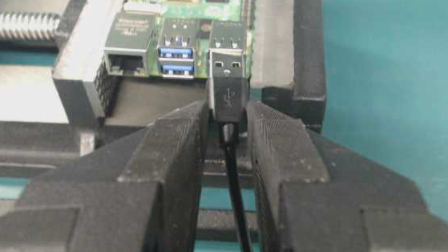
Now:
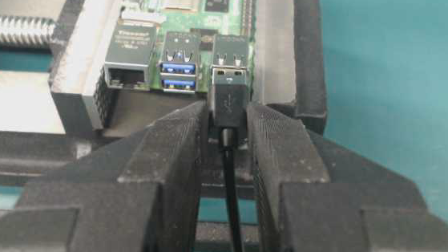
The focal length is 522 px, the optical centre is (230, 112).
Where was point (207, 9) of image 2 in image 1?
[208, 0]
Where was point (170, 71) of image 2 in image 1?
[168, 56]
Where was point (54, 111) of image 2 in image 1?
[57, 100]
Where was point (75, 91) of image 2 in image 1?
[76, 77]
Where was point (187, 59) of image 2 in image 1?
[184, 44]
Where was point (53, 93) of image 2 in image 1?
[55, 80]
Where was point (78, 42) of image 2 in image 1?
[80, 32]
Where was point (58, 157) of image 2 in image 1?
[62, 147]
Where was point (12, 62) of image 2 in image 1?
[21, 60]
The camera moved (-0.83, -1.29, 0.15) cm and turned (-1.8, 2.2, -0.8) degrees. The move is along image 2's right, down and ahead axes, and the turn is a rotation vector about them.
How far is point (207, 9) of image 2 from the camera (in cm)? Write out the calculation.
In image 1: (208, 0)
Lens distortion: small
Without the rotation = (208, 0) rotated by (1.8, -2.2, 0.8) degrees = (189, -18)
Parallax in y = -18 - 9 = -27 px
Pixels from centre = -18 - 112 = -130 px
Depth = (focal length × move down - pixels from centre × move ahead) / parallax = (522 × (-1.29) - (-130) × 0.15) / (-27) = (-673.38 - (-19.5)) / (-27) = -653.88 / (-27) = 24.2 cm
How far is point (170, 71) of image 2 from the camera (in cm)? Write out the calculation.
In image 1: (168, 56)
Lens distortion: small
Without the rotation = (168, 56) rotated by (1.8, -2.2, 0.8) degrees = (148, 38)
Parallax in y = 38 - 71 = -33 px
Pixels from centre = 38 - 112 = -74 px
Depth = (focal length × move down - pixels from centre × move ahead) / parallax = (522 × (-1.29) - (-74) × 0.15) / (-33) = (-673.38 - (-11.1)) / (-33) = -662.28 / (-33) = 20.1 cm
